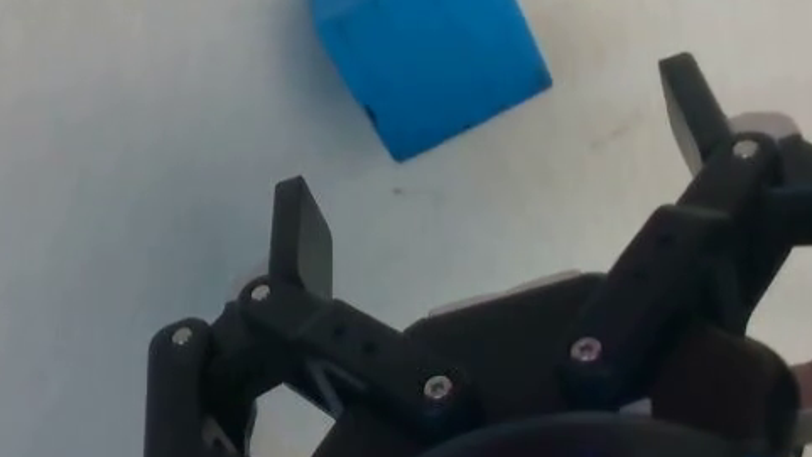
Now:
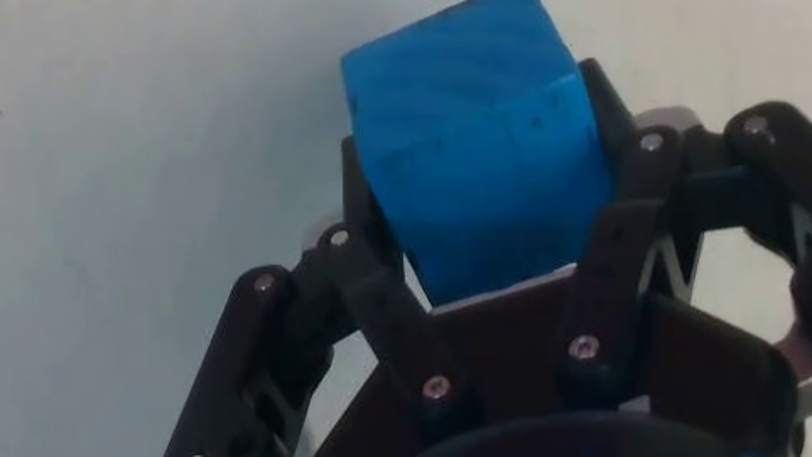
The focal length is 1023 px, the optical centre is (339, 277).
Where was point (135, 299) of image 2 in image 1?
[38, 269]
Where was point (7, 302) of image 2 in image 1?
out of view
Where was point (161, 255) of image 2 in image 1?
[61, 220]
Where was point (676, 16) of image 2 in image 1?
out of view
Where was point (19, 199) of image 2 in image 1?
out of view
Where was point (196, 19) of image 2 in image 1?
out of view
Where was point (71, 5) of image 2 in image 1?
out of view
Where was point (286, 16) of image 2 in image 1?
out of view
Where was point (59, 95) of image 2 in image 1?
out of view
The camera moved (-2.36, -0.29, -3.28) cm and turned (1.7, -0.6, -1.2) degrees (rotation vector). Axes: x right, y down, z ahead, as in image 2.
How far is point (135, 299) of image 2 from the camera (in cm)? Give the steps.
Match in image 1: (38, 269)
Lens distortion: small
With the camera's turn undone = (38, 269) rotated by (-1.7, 0.6, 1.2) degrees = (49, 293)
Parallax in x = 49 − 135 = -86 px
Pixels from centre = 49 − 339 = -290 px
Depth = (focal length × move right − pixels from centre × move ahead) / parallax = (1023 × (-2.36) − (-290) × (-3.28)) / (-86) = (-2414.28 − 951.2) / (-86) = -3365.48 / (-86) = 39.1 cm
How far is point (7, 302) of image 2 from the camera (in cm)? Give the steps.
Match in image 1: out of view, so can't triangulate
Estimated depth ≈ 39.1 cm
